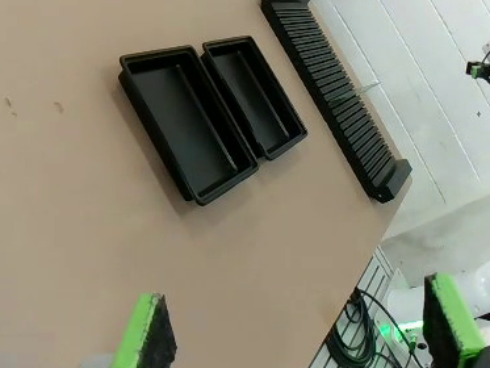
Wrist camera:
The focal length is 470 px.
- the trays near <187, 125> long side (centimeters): 19.1
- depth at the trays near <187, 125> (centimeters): 58.3
